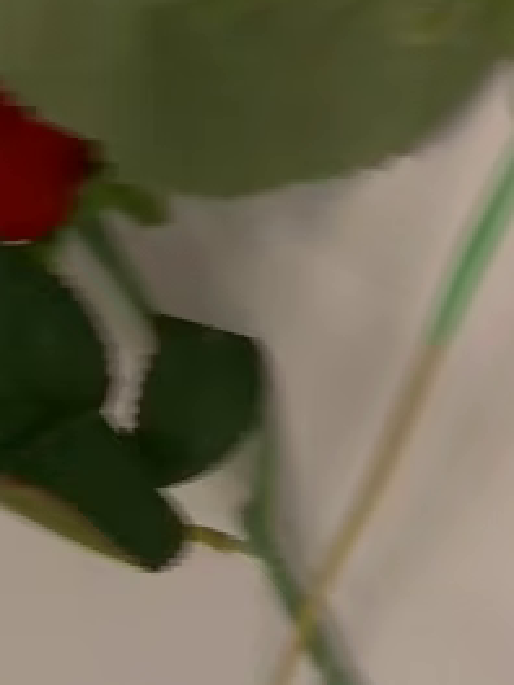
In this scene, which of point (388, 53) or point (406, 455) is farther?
point (406, 455)

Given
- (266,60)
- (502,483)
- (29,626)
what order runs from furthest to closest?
(29,626)
(502,483)
(266,60)

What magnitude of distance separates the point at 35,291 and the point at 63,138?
31mm

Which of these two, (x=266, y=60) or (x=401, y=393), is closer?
(x=266, y=60)

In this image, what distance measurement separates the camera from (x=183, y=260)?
23.5cm

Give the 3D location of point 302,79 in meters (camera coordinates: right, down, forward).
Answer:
(0.008, -0.047, 0.177)

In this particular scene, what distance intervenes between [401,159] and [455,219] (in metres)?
0.02

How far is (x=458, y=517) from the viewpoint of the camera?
0.22m

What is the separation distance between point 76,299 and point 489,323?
0.265ft

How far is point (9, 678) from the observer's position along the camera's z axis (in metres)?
0.32

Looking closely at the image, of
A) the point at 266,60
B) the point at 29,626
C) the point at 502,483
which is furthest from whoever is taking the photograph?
the point at 29,626

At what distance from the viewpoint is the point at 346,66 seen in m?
0.18

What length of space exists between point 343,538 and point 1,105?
118 millimetres

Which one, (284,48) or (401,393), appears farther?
(401,393)

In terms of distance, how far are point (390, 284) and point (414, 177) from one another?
0.077ft

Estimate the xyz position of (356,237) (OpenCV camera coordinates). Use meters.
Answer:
(0.021, -0.022, 0.210)

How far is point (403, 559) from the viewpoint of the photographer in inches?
9.08

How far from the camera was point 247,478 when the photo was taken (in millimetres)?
246

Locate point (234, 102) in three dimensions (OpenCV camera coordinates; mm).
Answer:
(-4, -41, 174)

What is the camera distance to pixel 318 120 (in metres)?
0.18

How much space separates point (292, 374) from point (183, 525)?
0.04 metres

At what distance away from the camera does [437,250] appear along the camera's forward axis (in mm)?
201

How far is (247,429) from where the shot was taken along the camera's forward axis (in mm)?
231
